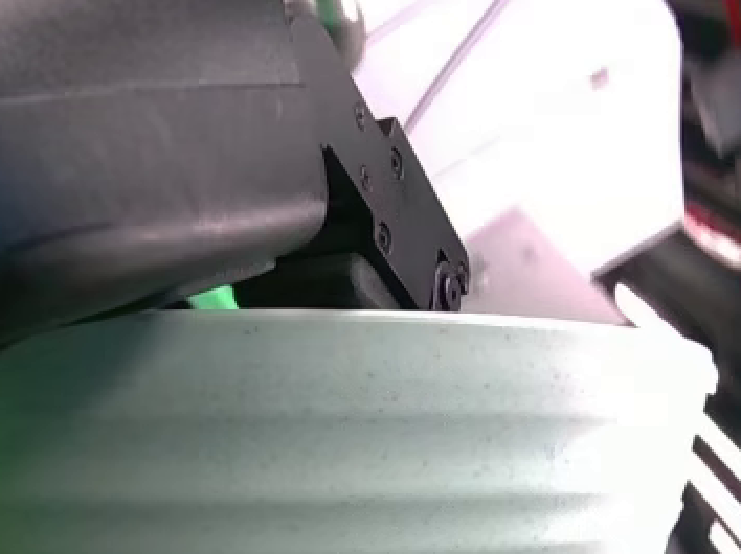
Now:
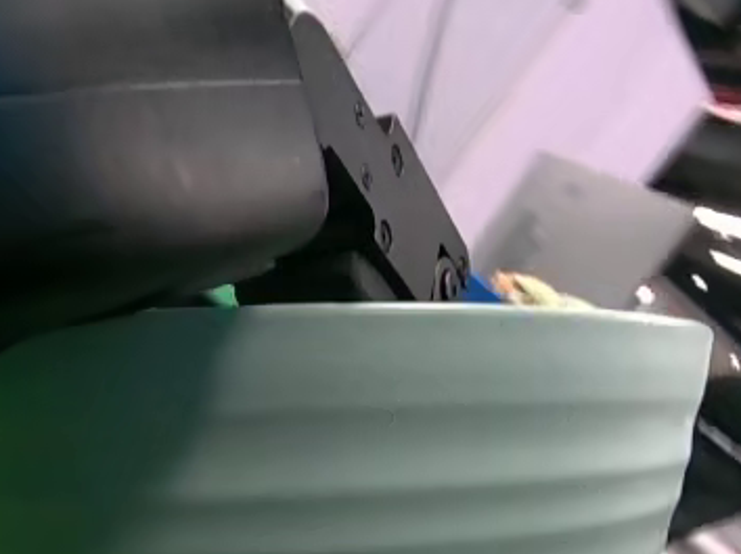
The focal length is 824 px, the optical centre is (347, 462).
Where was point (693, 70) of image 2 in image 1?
[681, 181]
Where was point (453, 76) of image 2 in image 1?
[463, 97]
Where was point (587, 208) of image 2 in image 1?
[533, 274]
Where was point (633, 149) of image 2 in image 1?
[599, 234]
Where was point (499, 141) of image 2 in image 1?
[482, 176]
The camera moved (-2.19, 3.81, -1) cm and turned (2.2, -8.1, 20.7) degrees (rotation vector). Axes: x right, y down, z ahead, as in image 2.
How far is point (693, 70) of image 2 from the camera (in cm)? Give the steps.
In image 1: (681, 181)
Lens distortion: small
With the camera's turn undone = (681, 181) rotated by (-2.2, 8.1, -20.7) degrees = (692, 74)
Disparity in y = 74 - 70 = 4 px, too small to triangulate
Depth ≈ 225.3 cm
